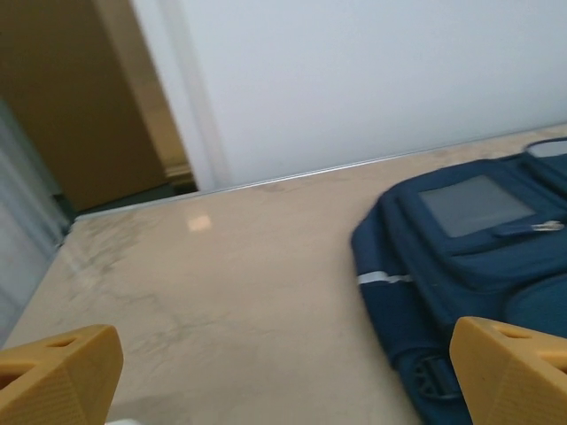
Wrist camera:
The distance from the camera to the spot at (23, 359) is 72 millimeters.
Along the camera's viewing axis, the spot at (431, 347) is 263 millimeters out.
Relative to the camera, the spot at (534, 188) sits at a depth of 313 millimeters.
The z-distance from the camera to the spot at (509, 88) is 590 millimeters.
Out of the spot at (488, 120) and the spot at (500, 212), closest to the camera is the spot at (500, 212).
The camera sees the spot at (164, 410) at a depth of 297 millimeters.
